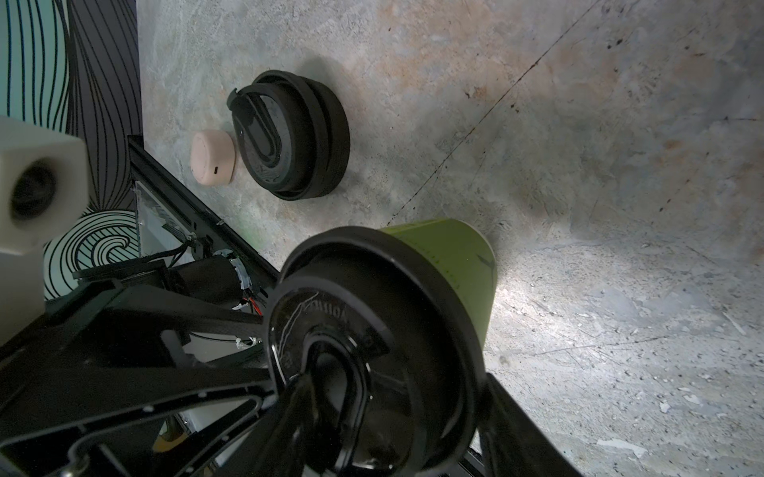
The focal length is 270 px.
where's the black sip lid near (392, 288) from the tool tip, lateral vertical and depth
Answer:
1 mm right, then 41 mm up, then 1 mm back
